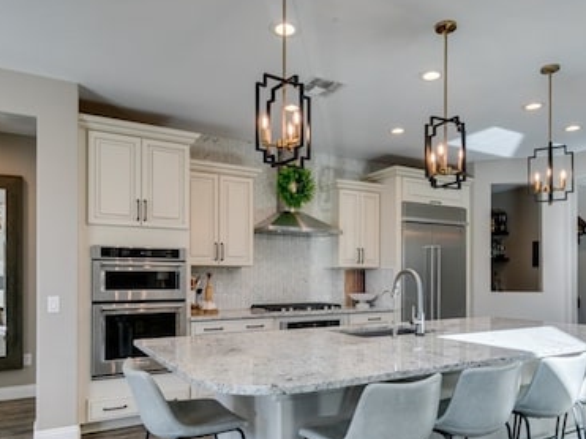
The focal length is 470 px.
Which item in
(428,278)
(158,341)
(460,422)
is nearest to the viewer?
(460,422)

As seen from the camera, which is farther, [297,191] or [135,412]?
[297,191]

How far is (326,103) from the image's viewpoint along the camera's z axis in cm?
429

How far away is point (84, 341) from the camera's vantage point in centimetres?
374

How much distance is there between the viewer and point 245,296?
17.3 feet

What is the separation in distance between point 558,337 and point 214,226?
10.4ft

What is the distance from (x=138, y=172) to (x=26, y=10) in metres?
1.52

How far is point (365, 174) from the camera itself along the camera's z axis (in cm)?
630

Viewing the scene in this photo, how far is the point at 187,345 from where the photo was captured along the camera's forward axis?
2.55 meters

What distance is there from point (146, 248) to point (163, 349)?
5.91 feet

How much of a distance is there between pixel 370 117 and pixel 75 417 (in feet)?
12.0

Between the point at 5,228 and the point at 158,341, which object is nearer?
the point at 158,341

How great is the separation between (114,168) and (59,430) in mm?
2112

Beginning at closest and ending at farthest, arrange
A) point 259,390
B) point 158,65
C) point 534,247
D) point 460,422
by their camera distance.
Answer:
1. point 259,390
2. point 460,422
3. point 158,65
4. point 534,247

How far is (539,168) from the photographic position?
6.14m

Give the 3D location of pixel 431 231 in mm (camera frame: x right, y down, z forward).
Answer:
(1696, 162, 5821)

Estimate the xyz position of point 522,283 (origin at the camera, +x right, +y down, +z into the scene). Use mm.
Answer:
(3476, 990, 7159)

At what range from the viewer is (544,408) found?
242 cm

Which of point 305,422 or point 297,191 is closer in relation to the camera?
point 305,422

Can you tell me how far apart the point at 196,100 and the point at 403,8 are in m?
2.07

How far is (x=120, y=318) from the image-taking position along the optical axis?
12.7 feet

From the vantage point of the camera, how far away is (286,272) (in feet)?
18.3

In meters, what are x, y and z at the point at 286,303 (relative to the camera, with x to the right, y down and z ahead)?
(-0.08, 0.98, 5.39)
